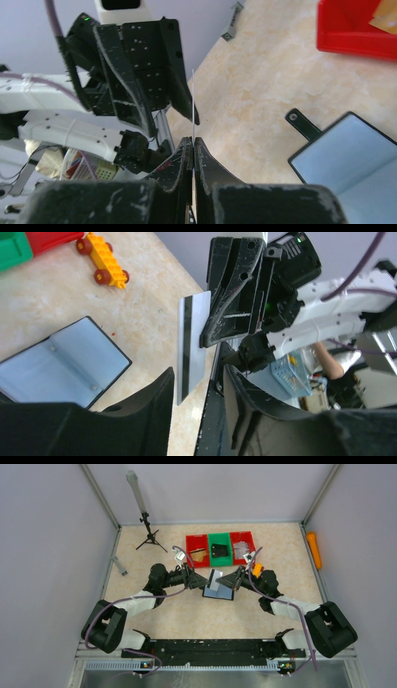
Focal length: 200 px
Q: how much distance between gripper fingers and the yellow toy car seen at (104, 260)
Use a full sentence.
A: Distance from the claw tips to the yellow toy car seen at (104, 260) is estimated at 12.9 inches.
